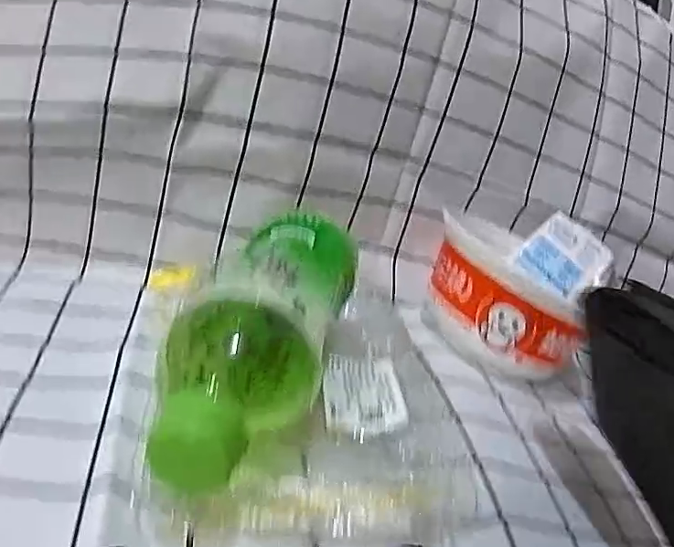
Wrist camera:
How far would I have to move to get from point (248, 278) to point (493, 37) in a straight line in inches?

roughly 11.6 inches

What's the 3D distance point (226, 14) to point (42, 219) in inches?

roughly 7.5 inches

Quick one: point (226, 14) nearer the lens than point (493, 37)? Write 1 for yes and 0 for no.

1

